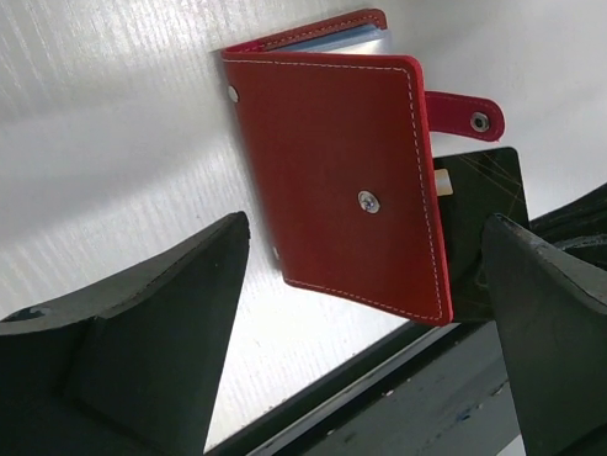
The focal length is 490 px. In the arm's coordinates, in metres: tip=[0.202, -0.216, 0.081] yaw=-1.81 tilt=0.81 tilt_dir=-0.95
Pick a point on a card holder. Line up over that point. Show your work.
Card holder: at (340, 185)
Where the gripper would land: (291, 189)
Error right in the picture ≈ 0.009 m
Error up in the picture ≈ 0.005 m
Picture right, in the arm's axes = (cos(yaw), sin(yaw)) = (cos(-1.81), sin(-1.81)) = (-0.237, -0.972)
Picture up, in the arm's axes = (-sin(yaw), cos(yaw)) = (0.972, -0.237)
Move = error right × picture right + error up × picture up = 0.009 × (-0.237, -0.972) + 0.005 × (0.972, -0.237) = (0.003, -0.010) m
Target = tip + move = (0.202, -0.216) + (0.003, -0.010) = (0.205, -0.226) m
Distance to move = √(0.003² + (-0.010)²) = 0.010 m
Already lined up (within 0.02 m)? 0.010 < 0.02, so yes
